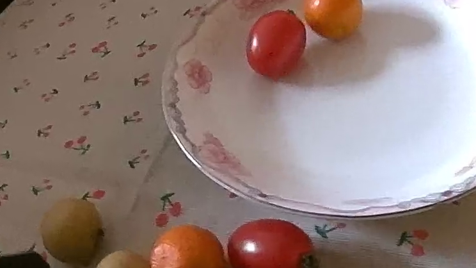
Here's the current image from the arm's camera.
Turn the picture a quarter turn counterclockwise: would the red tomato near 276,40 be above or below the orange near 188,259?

above

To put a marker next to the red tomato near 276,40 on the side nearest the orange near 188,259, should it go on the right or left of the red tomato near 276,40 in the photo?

left

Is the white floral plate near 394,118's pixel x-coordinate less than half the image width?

no

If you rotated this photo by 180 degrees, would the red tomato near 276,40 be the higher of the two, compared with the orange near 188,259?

no

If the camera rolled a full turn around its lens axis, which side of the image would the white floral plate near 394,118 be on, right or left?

right

